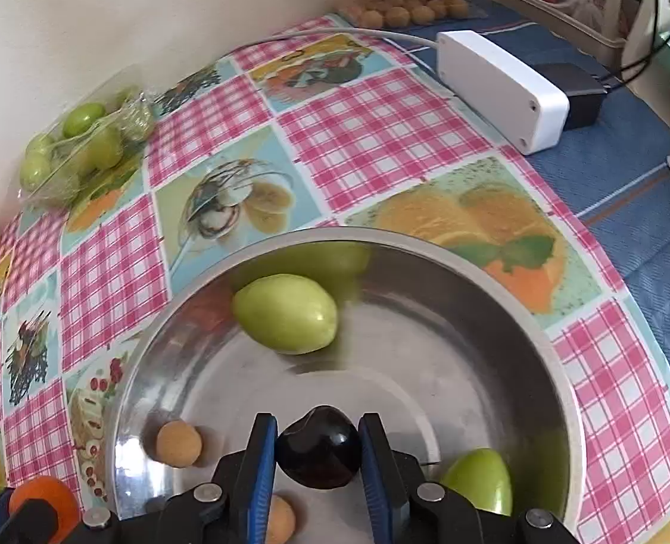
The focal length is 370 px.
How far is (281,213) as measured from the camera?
23.7 centimetres

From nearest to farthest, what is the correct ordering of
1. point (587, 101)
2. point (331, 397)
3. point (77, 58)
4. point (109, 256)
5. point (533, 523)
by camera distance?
point (533, 523) → point (331, 397) → point (587, 101) → point (109, 256) → point (77, 58)

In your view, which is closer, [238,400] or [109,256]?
[238,400]

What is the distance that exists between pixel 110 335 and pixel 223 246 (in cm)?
10.8

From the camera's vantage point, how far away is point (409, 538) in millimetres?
61

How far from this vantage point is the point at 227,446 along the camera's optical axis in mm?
173

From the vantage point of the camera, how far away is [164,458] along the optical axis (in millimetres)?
159

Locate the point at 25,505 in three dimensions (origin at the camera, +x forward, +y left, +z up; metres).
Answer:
(0.080, 0.120, -0.084)

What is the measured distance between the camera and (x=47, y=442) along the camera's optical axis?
0.200 meters

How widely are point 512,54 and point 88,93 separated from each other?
473 mm

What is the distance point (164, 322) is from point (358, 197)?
137 mm

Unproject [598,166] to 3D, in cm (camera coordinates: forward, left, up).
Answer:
(20.1, -18.4, 8.2)

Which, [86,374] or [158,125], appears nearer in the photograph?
[86,374]

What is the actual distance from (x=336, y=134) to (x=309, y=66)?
117 millimetres

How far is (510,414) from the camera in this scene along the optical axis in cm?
14.3

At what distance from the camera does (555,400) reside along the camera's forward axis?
12.1cm

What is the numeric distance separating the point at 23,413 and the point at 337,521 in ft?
0.955

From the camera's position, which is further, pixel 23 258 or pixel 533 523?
pixel 23 258

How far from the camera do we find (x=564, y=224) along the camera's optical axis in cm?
18.7

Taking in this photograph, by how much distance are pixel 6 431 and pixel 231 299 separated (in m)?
0.289

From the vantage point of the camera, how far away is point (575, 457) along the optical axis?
107mm

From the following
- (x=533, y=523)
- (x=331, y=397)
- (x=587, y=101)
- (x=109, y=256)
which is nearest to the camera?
(x=533, y=523)

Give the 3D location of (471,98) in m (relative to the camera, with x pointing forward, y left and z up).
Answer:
(0.243, -0.104, 0.135)
